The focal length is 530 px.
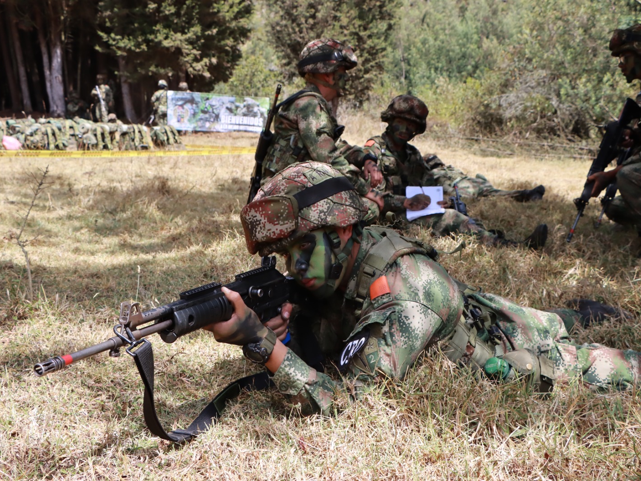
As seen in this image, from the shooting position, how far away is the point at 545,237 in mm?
5145

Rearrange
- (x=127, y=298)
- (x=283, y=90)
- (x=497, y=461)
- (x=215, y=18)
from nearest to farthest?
(x=497, y=461)
(x=127, y=298)
(x=215, y=18)
(x=283, y=90)

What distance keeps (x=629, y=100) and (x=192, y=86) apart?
21.2 m

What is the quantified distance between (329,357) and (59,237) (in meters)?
4.06

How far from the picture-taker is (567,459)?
6.81ft

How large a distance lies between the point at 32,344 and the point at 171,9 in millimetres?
19182

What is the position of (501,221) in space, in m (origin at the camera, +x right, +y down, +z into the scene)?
(2.24, -0.24, 6.51)

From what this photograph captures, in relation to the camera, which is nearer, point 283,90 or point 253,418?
point 253,418

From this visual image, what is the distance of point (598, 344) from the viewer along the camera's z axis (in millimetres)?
3004

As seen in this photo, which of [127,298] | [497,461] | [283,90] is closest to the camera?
[497,461]

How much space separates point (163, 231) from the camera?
6108mm

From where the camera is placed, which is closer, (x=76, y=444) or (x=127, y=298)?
(x=76, y=444)

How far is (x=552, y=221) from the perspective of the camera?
254 inches

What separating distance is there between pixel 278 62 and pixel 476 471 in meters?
26.1

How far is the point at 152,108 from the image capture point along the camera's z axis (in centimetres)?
2162

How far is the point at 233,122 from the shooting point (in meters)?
20.0

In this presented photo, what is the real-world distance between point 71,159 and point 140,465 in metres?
10.4

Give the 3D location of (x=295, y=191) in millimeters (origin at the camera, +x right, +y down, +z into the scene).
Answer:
(-110, -218, 2350)

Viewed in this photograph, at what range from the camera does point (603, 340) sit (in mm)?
3406

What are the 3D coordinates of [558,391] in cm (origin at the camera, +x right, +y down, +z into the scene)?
(113, 72, 249)

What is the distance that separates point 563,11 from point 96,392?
17933 mm

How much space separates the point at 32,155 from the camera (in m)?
11.1

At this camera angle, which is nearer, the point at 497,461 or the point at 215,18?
the point at 497,461
